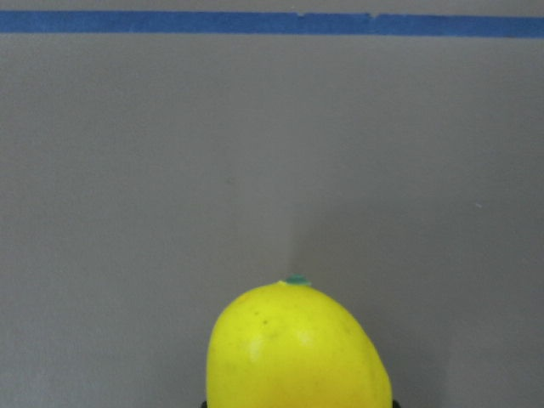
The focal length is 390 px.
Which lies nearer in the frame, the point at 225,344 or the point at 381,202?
the point at 225,344

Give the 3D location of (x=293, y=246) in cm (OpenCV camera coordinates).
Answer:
(1.1, 2.0, 19.2)

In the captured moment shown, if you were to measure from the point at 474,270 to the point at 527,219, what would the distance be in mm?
37

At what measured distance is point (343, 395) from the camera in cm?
12.9

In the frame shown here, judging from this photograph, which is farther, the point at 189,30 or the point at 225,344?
the point at 189,30

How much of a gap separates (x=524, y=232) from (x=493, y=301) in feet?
0.123

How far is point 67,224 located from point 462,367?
0.207 m

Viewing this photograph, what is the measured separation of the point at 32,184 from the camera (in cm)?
18.9

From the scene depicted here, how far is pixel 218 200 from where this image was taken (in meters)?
0.191

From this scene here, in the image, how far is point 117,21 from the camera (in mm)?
186

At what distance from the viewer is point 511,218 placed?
196 mm

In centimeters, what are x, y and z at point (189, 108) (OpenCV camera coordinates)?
(-3.9, -4.7, 18.9)

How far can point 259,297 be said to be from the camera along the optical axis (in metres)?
0.147

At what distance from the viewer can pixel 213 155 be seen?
190mm

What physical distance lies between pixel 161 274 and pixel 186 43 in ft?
0.366

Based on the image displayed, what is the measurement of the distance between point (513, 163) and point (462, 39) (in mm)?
66

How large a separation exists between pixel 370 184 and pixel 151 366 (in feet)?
0.456

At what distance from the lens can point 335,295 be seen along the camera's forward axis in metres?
0.194

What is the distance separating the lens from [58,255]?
190 millimetres

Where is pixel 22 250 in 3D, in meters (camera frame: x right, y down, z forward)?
(-0.120, 0.022, 0.190)
